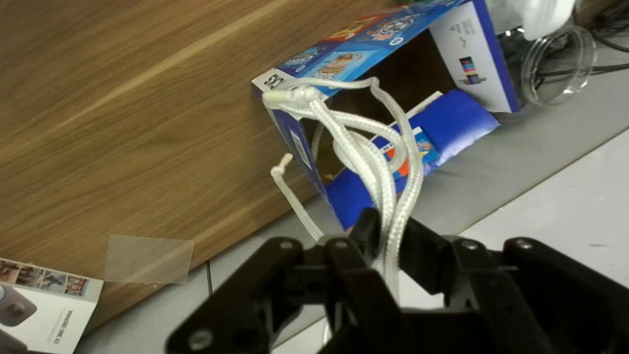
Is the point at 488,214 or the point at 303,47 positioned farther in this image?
the point at 303,47

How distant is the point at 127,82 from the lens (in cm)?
51.7

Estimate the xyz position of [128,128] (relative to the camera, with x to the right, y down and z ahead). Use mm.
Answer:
(-281, -76, 541)

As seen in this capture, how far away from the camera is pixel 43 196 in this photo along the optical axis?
0.544 meters

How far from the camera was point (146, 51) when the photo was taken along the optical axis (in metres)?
0.509

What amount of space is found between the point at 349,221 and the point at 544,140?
1.254 feet

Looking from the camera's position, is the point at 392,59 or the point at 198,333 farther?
the point at 392,59

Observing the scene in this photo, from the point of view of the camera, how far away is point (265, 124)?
0.606m

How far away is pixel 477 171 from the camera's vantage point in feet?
1.972

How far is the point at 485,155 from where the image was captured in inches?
24.67

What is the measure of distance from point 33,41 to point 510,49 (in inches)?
27.08

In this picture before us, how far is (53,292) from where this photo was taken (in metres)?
0.552

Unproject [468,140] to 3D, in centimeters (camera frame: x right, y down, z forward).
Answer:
(19.1, -4.8, 45.1)

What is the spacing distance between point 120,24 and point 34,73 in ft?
0.426

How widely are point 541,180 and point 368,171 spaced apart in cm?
46.9

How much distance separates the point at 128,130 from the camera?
0.542 metres

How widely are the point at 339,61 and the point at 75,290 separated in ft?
1.777

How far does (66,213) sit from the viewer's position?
0.563 m

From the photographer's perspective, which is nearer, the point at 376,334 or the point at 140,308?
the point at 376,334

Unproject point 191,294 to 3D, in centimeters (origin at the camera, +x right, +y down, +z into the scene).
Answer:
(-22.5, 21.0, 65.3)

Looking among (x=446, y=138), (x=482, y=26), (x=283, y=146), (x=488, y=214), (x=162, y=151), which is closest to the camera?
(x=482, y=26)

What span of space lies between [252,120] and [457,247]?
1.681ft

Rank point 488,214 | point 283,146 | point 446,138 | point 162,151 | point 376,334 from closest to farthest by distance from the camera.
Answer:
point 376,334, point 446,138, point 488,214, point 162,151, point 283,146
